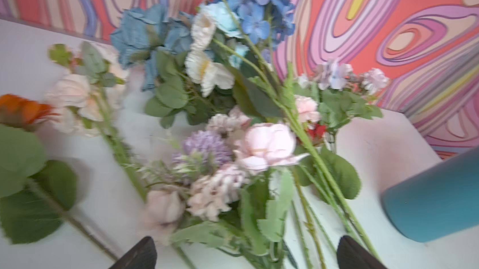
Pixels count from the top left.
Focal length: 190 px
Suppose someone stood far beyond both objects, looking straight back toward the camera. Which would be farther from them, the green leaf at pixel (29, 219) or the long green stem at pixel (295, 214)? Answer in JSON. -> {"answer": "the green leaf"}
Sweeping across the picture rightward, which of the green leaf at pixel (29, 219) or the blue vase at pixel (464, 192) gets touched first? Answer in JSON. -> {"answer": "the green leaf"}
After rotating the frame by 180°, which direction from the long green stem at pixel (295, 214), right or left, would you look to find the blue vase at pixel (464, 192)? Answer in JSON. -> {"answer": "left"}
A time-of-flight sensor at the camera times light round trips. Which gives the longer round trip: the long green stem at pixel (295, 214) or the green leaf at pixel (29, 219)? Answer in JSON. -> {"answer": "the long green stem"}
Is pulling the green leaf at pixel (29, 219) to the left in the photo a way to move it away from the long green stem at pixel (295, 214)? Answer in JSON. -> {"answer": "yes"}
